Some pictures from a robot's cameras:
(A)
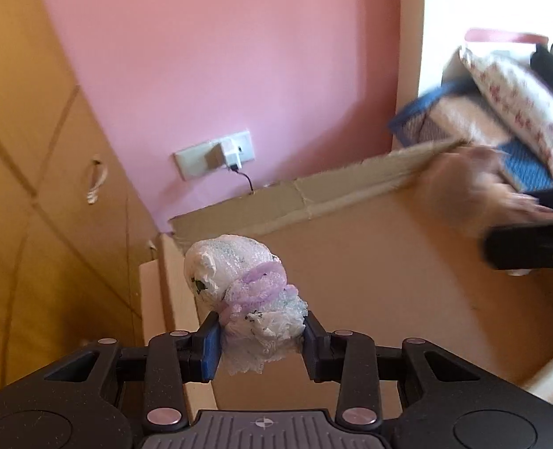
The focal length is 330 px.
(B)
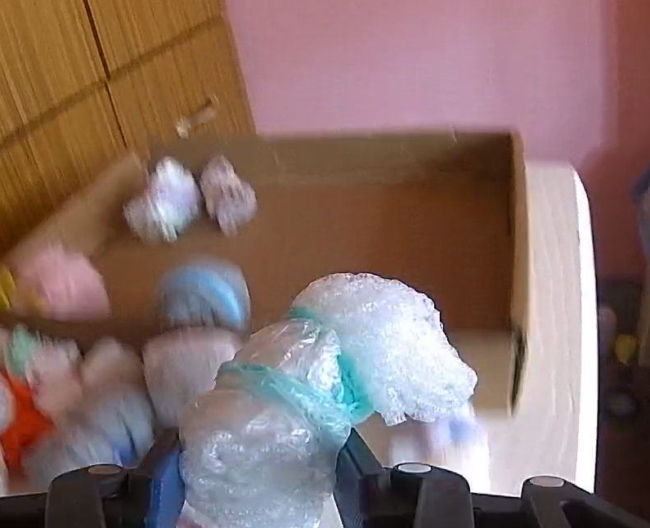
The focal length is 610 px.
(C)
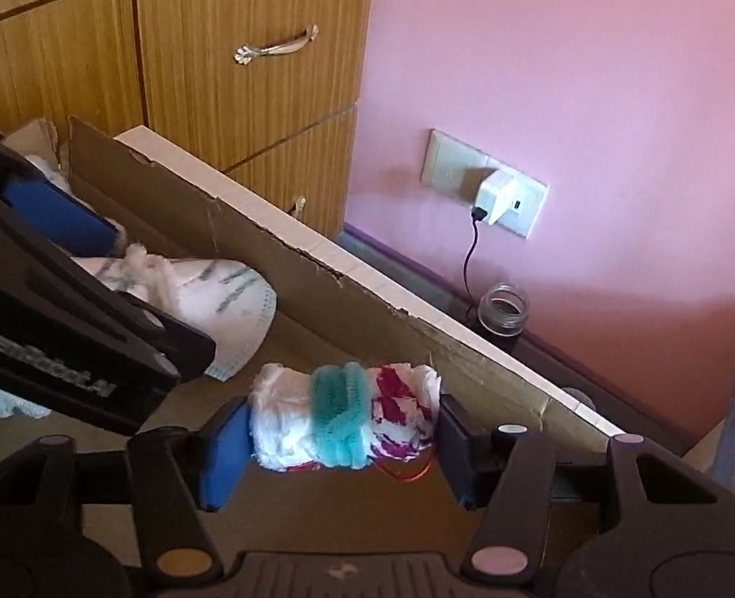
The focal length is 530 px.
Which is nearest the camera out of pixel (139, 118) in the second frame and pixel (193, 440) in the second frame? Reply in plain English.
Pixel (193, 440) in the second frame is nearer the lens.

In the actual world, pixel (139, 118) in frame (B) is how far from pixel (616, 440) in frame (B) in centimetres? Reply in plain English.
77.1 cm

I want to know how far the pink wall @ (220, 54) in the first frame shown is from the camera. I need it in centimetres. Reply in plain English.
Depth: 55.0 cm.

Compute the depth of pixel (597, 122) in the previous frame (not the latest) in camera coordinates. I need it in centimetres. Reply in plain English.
Maybe 76.3 cm.

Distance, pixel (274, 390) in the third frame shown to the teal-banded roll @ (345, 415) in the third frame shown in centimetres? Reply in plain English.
That's roughly 1.9 cm.

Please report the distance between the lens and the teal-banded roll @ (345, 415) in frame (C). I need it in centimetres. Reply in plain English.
12.0 cm or so.

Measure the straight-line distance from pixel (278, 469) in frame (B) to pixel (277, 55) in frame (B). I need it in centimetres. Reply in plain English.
Approximately 81.7 cm.

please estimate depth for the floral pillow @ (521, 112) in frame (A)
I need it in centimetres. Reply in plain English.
About 49.1 cm from the camera.

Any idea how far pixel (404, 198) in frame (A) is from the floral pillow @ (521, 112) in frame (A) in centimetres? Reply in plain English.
About 46.3 cm.

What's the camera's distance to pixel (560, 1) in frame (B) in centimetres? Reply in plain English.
It's 68.8 cm away.

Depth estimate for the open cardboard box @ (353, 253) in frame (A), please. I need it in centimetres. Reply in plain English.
About 26.4 cm from the camera.

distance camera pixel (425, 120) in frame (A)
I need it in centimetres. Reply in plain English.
Depth: 61.8 cm.

